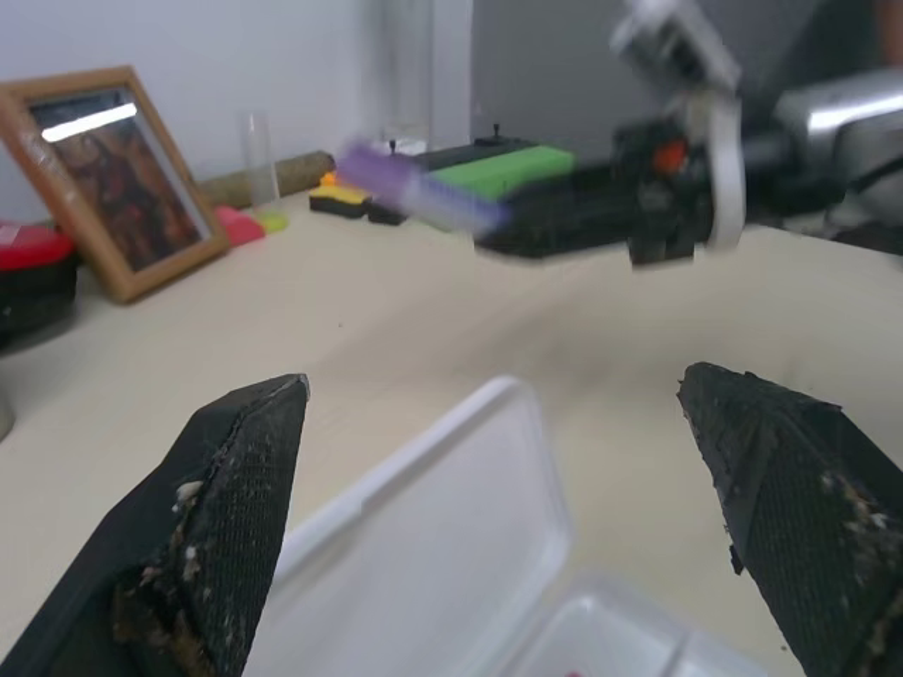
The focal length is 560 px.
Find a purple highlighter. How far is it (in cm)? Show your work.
Location: (402, 186)
Endpoints: (342, 155), (493, 229)
Size in the image = sqrt((493 - 342)**2 + (229 - 155)**2) = 168 px
Physical size ~ 7.7 cm
Depth = focal length * physical size / size in the image = 560 * 7.7 / 168 = 25.7 cm
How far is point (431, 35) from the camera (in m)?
0.744
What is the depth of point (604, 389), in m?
0.341
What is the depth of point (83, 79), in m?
0.453
